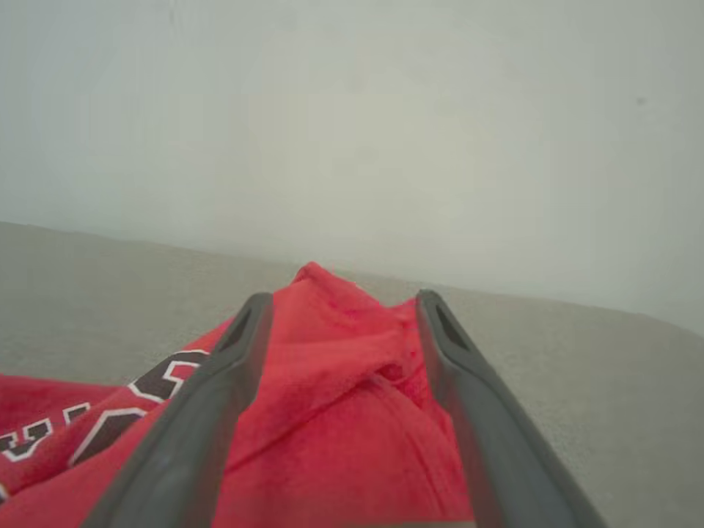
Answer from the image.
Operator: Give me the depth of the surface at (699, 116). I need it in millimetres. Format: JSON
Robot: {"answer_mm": 420}
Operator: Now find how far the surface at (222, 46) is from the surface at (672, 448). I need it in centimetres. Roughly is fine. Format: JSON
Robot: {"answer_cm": 63}
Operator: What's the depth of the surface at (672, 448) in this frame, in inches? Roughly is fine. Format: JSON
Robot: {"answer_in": 9}
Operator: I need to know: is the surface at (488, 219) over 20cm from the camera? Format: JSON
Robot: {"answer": true}
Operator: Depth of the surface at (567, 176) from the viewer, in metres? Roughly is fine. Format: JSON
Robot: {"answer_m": 0.48}
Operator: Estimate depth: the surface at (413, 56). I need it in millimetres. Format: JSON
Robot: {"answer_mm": 454}
